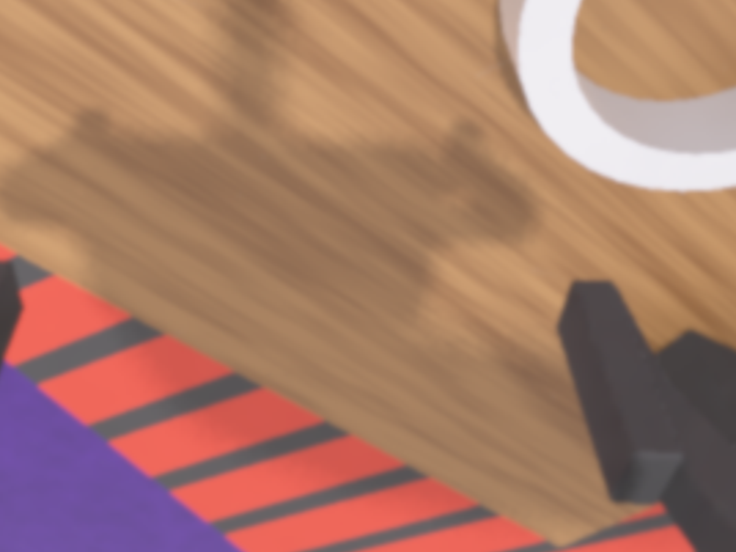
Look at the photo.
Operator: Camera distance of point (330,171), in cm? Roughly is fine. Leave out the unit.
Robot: 23
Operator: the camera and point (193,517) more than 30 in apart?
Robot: Yes.
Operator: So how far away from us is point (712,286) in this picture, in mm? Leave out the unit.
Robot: 276
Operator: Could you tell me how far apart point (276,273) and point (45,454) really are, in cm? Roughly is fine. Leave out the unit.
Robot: 157
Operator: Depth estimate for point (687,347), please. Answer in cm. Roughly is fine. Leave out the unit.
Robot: 29
